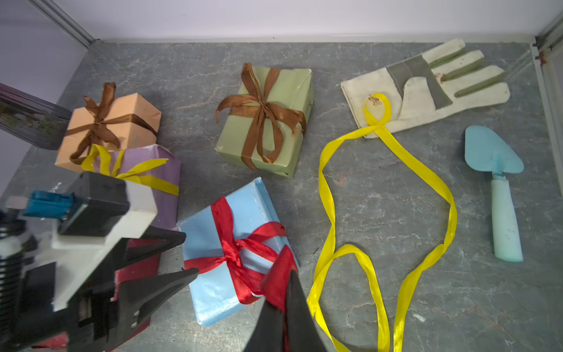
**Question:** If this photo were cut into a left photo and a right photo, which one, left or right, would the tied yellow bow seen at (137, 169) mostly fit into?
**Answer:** left

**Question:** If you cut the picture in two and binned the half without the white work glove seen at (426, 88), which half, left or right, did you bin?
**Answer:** left

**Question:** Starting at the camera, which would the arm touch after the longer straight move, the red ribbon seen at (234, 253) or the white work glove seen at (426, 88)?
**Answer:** the white work glove

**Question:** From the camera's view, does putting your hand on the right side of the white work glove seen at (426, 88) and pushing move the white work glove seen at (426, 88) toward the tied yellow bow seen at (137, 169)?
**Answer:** yes

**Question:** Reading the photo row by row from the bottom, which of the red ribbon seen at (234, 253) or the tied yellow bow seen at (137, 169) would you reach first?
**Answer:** the red ribbon

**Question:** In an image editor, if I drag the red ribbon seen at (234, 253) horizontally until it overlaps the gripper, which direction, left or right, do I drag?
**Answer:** right

